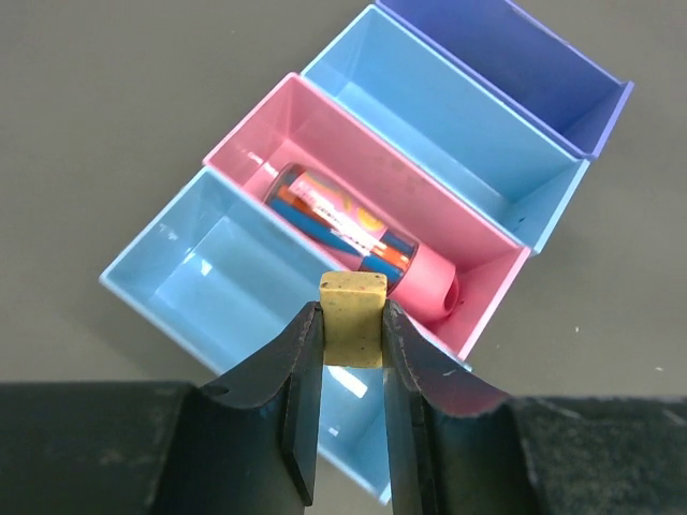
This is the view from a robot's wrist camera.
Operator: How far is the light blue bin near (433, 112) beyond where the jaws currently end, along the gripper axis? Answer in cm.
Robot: 19cm
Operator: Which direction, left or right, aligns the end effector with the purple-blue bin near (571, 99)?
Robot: right
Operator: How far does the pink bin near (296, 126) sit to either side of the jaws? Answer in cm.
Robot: left: 4cm
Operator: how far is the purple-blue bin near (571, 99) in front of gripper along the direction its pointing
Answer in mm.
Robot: 209mm
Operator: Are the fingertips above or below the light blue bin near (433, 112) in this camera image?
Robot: below
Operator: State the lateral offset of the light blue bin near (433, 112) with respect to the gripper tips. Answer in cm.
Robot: right: 6cm
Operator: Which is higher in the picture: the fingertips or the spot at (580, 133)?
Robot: the spot at (580, 133)
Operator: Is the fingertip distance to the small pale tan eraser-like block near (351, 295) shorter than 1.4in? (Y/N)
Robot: Y
